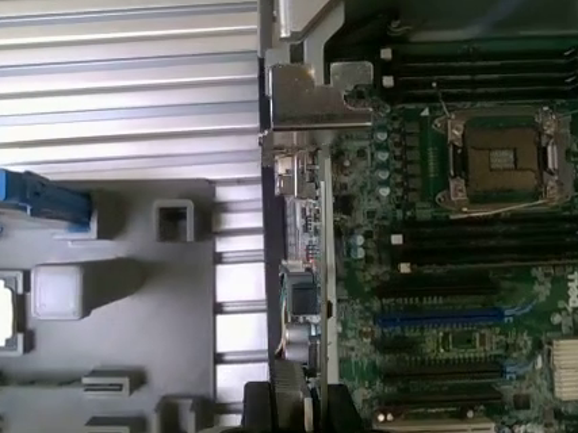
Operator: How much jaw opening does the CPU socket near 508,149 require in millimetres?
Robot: ~84 mm
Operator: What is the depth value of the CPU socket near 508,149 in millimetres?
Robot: ~397 mm
